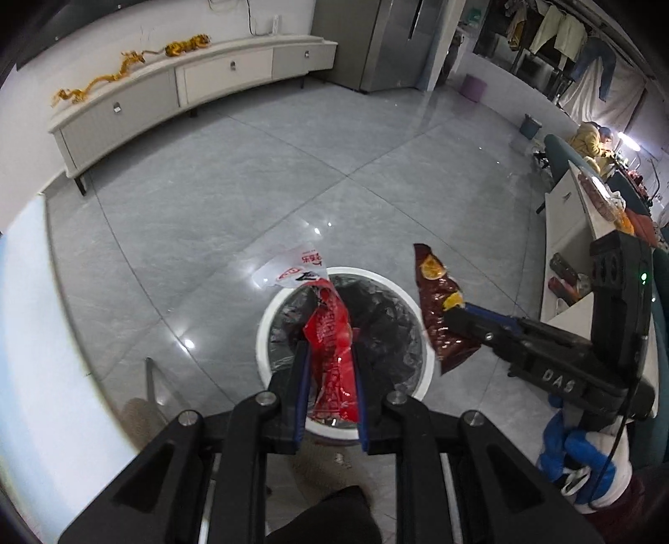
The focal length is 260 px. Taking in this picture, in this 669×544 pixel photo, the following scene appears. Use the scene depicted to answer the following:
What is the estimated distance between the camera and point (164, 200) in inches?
29.40

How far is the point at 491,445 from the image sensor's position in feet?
0.172

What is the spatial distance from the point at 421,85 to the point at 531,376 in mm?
2798

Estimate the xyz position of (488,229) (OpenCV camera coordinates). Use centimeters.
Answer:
(67.4, -22.3, 93.9)

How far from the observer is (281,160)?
0.926 meters

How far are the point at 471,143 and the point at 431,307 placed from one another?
72.87 inches

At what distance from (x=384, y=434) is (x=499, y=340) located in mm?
111

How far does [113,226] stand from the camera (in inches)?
25.95

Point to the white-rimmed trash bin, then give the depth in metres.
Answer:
(341, 276), 0.380 metres

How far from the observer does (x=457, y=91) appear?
2534mm

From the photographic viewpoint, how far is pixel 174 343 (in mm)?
531

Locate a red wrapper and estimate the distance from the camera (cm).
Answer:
(330,347), 11.0 cm

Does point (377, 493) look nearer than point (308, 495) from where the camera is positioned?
No

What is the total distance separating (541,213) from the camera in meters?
1.195

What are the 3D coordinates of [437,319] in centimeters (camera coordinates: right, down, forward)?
(8.0, 2.9, 18.0)

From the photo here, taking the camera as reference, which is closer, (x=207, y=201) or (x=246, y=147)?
(x=207, y=201)

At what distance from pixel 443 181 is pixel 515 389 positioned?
3.032 ft

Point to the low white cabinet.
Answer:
(188, 80)

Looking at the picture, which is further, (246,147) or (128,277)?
(246,147)

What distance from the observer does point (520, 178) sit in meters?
1.372
